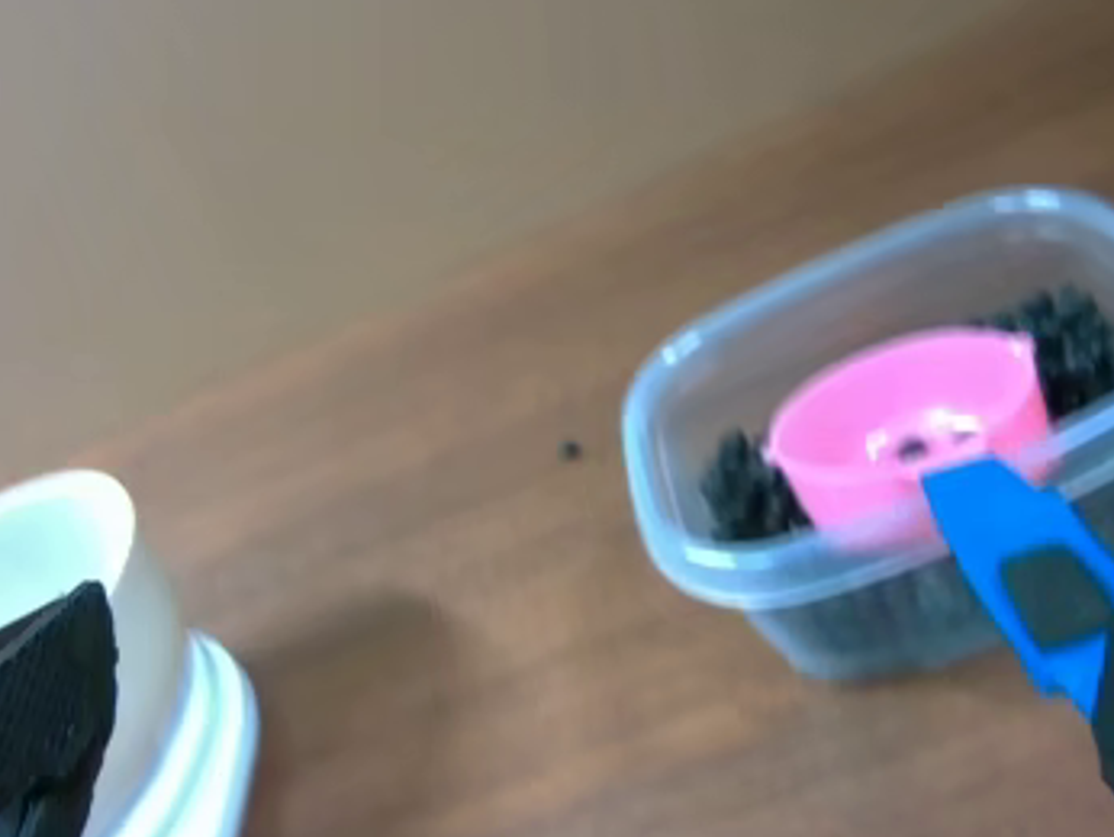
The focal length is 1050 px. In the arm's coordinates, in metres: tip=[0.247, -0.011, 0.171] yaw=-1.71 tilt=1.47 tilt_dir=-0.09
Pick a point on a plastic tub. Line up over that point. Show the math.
Plastic tub: pixel (867, 610)
Going straight down, the gripper lands: below the picture
Offset right in the picture ≈ 0.002 m
Offset up in the picture ≈ 0.122 m
Picture right, in the arm's axes = (cos(yaw), sin(yaw)) = (cos(-1.71), sin(-1.71)) = (-0.139, -0.990)
Picture up, in the arm's axes = (-sin(yaw), cos(yaw)) = (0.990, -0.139)
Move = offset right × picture right + offset up × picture up = 0.002 × (-0.139, -0.990) + 0.122 × (0.990, -0.139) = (0.121, -0.019) m
Goal = tip + move = (0.247, -0.011) + (0.121, -0.019) = (0.368, -0.030) m
Length of the move = √(0.121² + (-0.019)²) = 0.122 m
Lined up before the move (within 0.02 m)? 0.122 ≥ 0.02, so no
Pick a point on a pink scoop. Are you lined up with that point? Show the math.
Pink scoop: pixel (925, 404)
Going straight down, the gripper lands: below the picture
Offset right in the picture ≈ 0.034 m
Offset up in the picture ≈ 0.187 m
Picture right, in the arm's axes = (cos(yaw), sin(yaw)) = (cos(-1.71), sin(-1.71)) = (-0.139, -0.990)
Picture up, in the arm's axes = (-sin(yaw), cos(yaw)) = (0.990, -0.139)
Move = offset right × picture right + offset up × picture up = 0.034 × (-0.139, -0.990) + 0.187 × (0.990, -0.139) = (0.180, -0.060) m
Goal = tip + move = (0.247, -0.011) + (0.180, -0.060) = (0.427, -0.071) m
Length of the move = √(0.180² + (-0.060)²) = 0.190 m
Lined up (within 0.02 m)? 0.190 ≥ 0.02, so no
